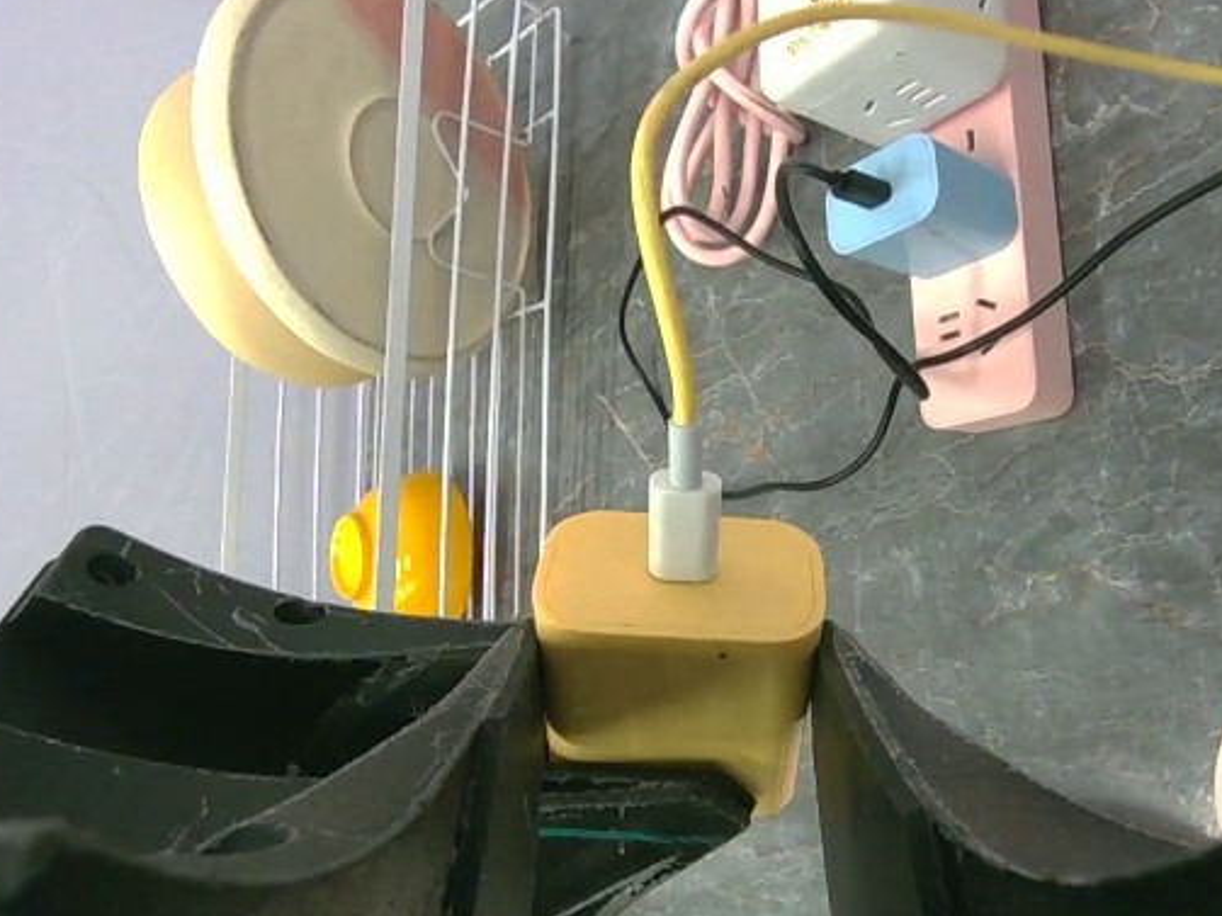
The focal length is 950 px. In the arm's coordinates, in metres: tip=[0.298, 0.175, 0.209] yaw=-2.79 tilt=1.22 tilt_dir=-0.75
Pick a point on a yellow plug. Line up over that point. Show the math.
Yellow plug: at (666, 671)
Going straight down, the gripper lands at: (685, 647)
Gap right in the image ≈ 0.008 m
Gap up in the image ≈ -0.003 m
Image right, in the arm's axes = (cos(yaw), sin(yaw)) = (cos(-2.79), sin(-2.79)) = (-0.939, -0.344)
Image up, in the arm's axes = (-sin(yaw), cos(yaw)) = (0.344, -0.939)
Move = gap right × image right + gap up × image up = 0.008 × (-0.939, -0.344) + (-0.003) × (0.344, -0.939) = (-0.009, 0.000) m
Target = tip + move = (0.298, 0.175) + (-0.009, 0.000) = (0.289, 0.175) m
Length of the move = √((-0.009)² + 0.000²) = 0.009 m
Lined up before the move (within 0.02 m)? 0.009 < 0.02, so yes
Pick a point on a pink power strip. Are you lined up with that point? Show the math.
Pink power strip: at (1011, 385)
Going straight down, the gripper lands at: (685, 647)
Gap right in the image ≈ -0.044 m (as if seen from straight overhead; perspective puts the point's pixel right of the landing spot)
Gap up in the image ≈ 0.079 m
Image right, in the arm's axes = (cos(yaw), sin(yaw)) = (cos(-2.79), sin(-2.79)) = (-0.939, -0.344)
Image up, in the arm's axes = (-sin(yaw), cos(yaw)) = (0.344, -0.939)
Move = gap right × image right + gap up × image up = -0.044 × (-0.939, -0.344) + 0.079 × (0.344, -0.939) = (0.068, -0.059) m
Target = tip + move = (0.298, 0.175) + (0.068, -0.059) = (0.366, 0.116) m
Length of the move = √(0.068² + (-0.059)²) = 0.090 m
Lined up (within 0.02 m)? 0.090 ≥ 0.02, so no
